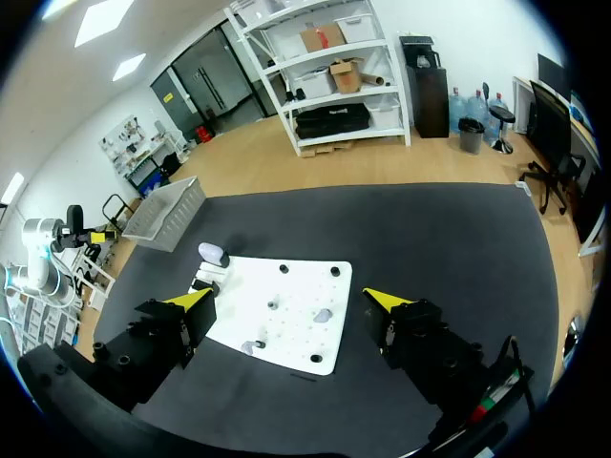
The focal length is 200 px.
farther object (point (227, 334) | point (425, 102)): Point (425, 102)
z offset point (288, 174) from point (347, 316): 170 cm
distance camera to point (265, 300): 29 cm
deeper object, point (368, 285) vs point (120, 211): Point (120, 211)
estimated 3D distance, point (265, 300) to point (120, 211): 316 cm
